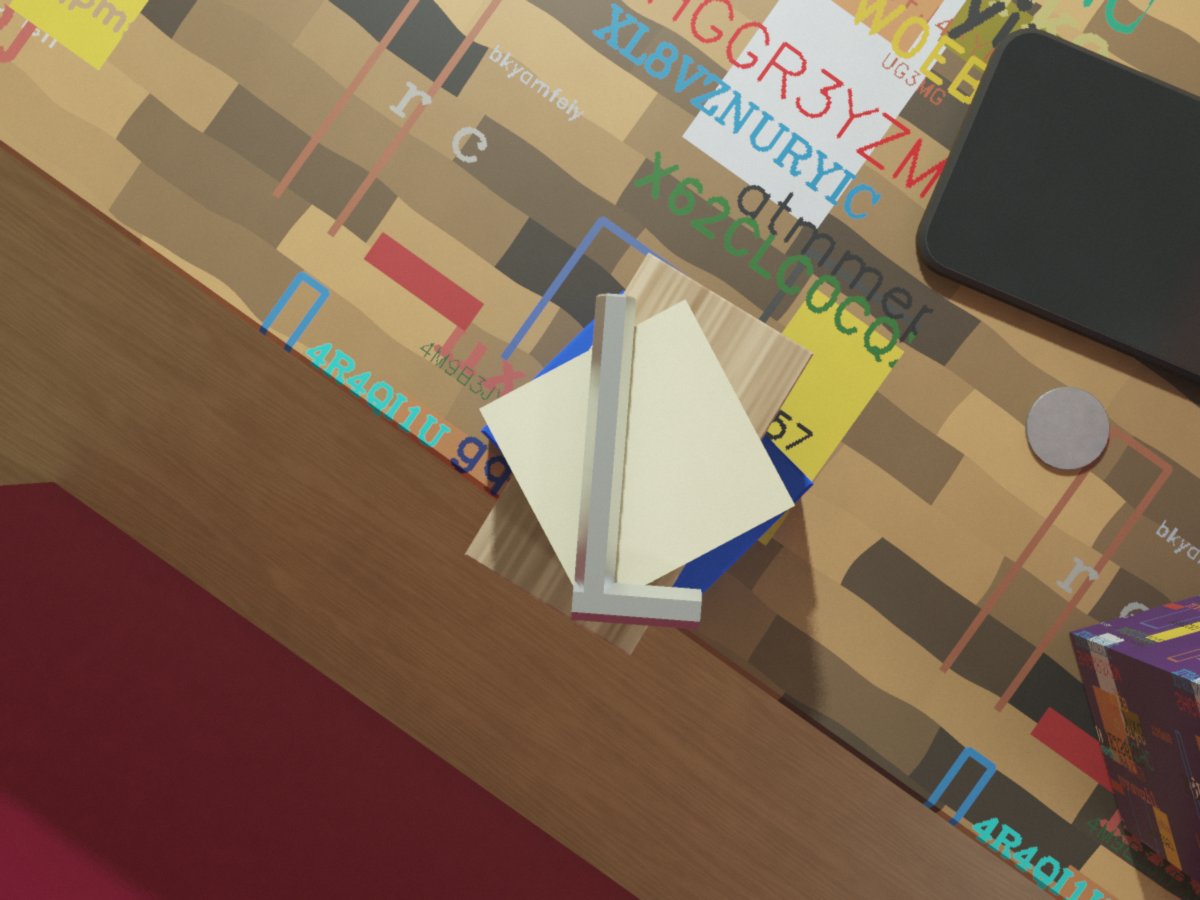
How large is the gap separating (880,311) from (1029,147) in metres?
0.064

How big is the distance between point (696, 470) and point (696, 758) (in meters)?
1.115

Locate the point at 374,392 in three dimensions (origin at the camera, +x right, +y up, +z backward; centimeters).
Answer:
(-6.7, 1.7, -43.6)

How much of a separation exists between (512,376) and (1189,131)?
0.695 feet

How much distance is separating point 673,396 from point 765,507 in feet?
0.100

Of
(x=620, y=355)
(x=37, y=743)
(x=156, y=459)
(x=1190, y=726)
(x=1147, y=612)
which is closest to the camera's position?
(x=620, y=355)

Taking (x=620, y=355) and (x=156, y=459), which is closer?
(x=620, y=355)

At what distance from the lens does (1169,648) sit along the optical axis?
38.2cm

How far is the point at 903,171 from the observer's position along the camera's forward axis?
1.430ft

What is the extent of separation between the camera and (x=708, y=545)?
307mm

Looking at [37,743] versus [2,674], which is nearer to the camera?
[37,743]

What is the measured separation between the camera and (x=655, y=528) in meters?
0.307

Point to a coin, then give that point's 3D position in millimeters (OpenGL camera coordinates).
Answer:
(1067, 428), at (139, 6, -434)

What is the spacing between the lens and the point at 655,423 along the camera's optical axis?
307 millimetres

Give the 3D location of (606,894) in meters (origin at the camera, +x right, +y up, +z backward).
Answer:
(0.006, -0.403, -1.323)

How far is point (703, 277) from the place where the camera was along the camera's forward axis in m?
0.436

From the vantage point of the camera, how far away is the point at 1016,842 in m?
0.437

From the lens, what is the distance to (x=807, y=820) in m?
1.382
